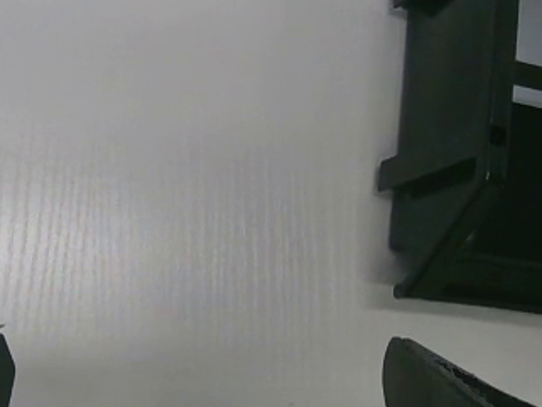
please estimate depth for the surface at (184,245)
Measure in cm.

The depth is 27.7 centimetres.

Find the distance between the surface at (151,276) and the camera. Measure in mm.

About 270 millimetres from the camera.

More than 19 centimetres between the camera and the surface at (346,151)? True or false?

true

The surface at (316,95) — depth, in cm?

30.9 centimetres or so.

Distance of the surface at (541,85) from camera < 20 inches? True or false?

true

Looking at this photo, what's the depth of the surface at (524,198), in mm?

I'd say 338 millimetres.

